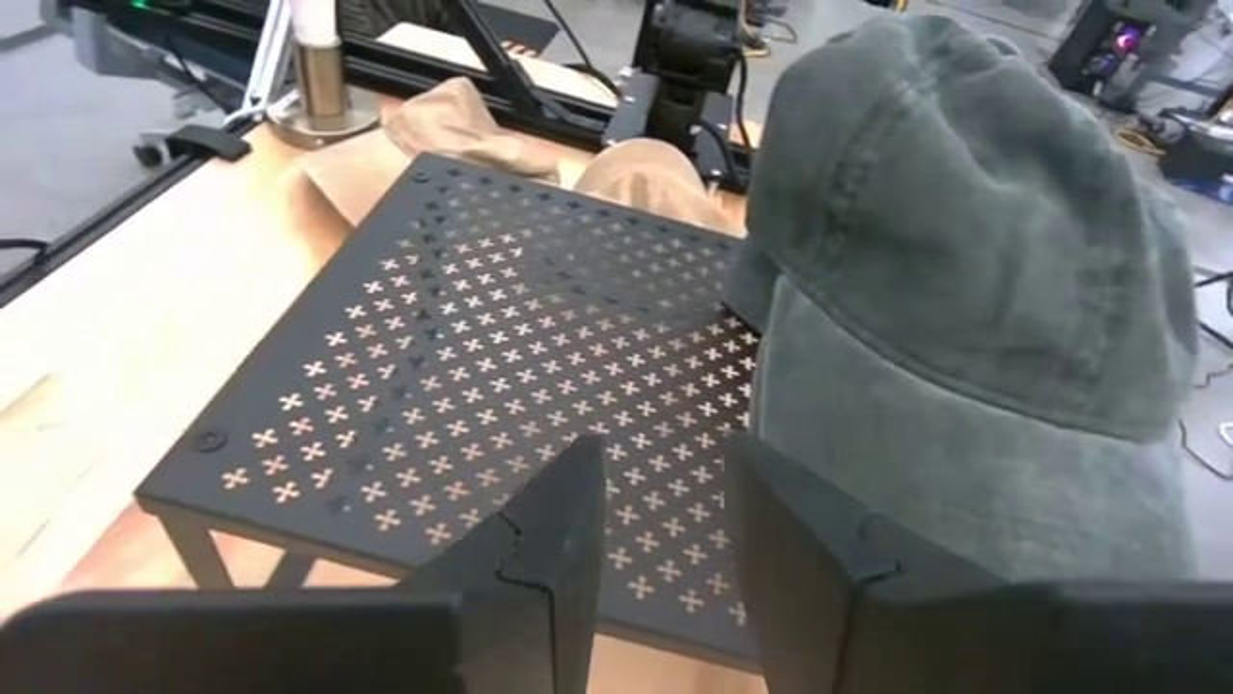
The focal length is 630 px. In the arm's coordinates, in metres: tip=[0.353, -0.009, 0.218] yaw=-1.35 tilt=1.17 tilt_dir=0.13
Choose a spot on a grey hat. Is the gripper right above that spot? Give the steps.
Grey hat: at (960, 280)
Going straight down, the gripper lands at: (580, 657)
Error right in the picture ~ 0.098 m
Error up in the picture ~ 0.085 m
Picture right, in the arm's axes = (cos(yaw), sin(yaw)) = (cos(-1.35), sin(-1.35)) = (0.219, -0.976)
Picture up, in the arm's axes = (-sin(yaw), cos(yaw)) = (0.976, 0.219)
Move = error right * picture right + error up * picture up = 0.098 * (0.219, -0.976) + 0.085 * (0.976, 0.219) = (0.104, -0.077) m
New position = tip + move = (0.353, -0.009) + (0.104, -0.077) = (0.457, -0.086) m
Length of the move = sqrt(0.104**2 + (-0.077)**2) = 0.129 m
Lined up (within 0.02 m)? 0.129 >= 0.02, so no
